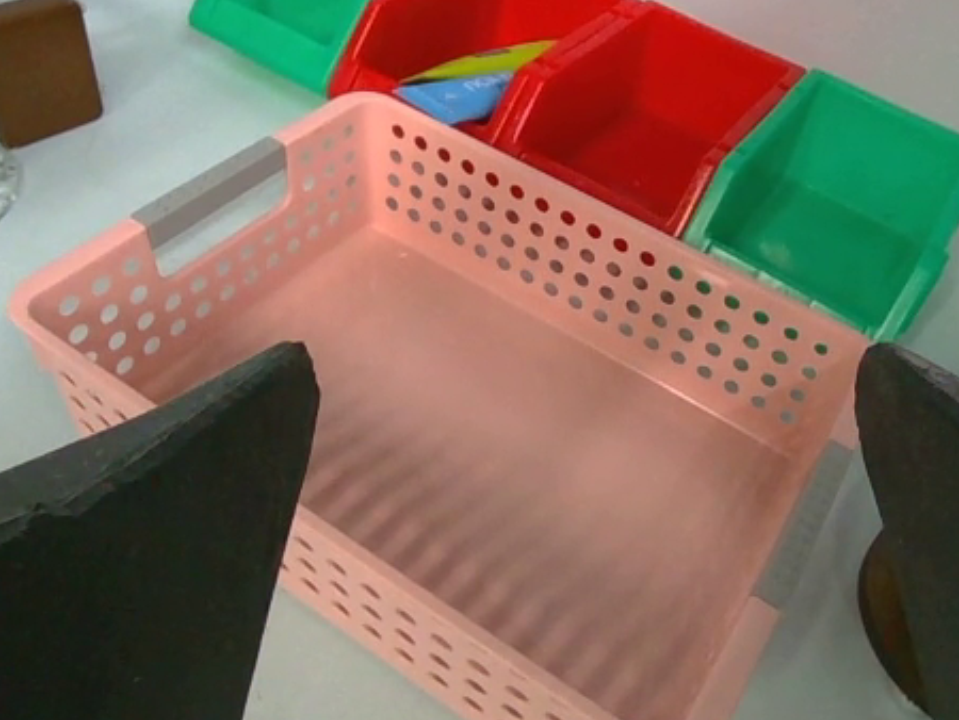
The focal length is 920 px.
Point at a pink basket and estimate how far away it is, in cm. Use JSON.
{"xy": [587, 446], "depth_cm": 42.7}
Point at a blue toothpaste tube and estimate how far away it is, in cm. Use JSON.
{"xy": [461, 99], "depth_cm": 53.8}
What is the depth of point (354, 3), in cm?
70.2
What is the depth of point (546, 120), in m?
0.543
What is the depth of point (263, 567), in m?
0.125
